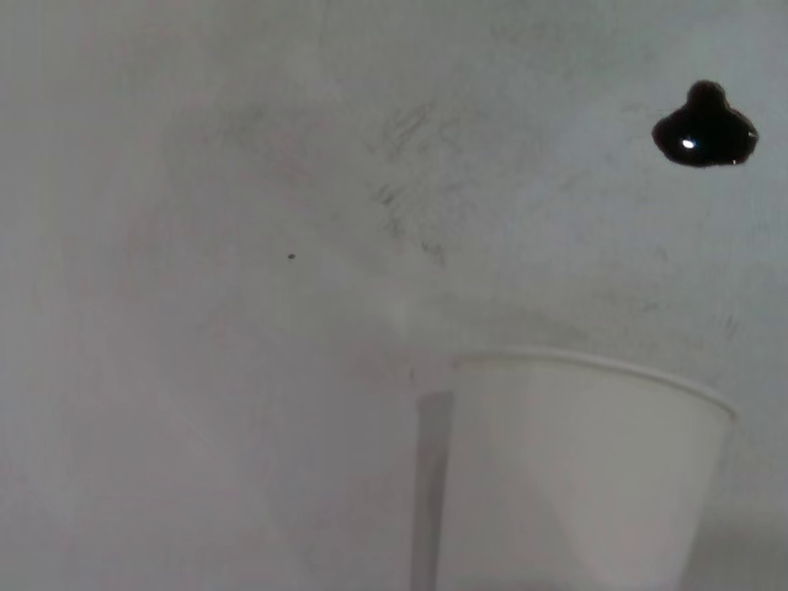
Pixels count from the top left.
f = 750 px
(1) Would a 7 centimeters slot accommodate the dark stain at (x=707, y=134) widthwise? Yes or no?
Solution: Yes
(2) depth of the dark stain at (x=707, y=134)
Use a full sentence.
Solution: In camera coordinates, the dark stain at (x=707, y=134) has a depth of 28 centimeters.
